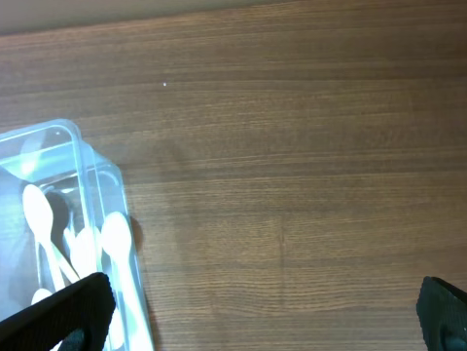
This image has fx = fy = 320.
Q: distance left right from fingers to the white spoon @ <115, 230>?
A: My estimate is 164 mm left.
Q: The white spoon @ <115, 230> is how far from the camera?
A: Around 342 mm.
